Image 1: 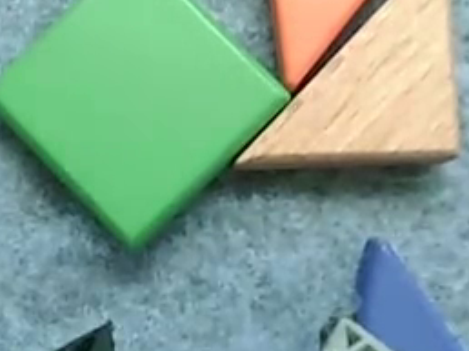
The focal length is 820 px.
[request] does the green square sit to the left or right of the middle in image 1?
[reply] left
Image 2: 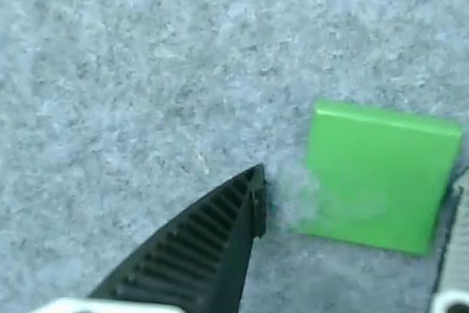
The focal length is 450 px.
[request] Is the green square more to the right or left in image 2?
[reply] right
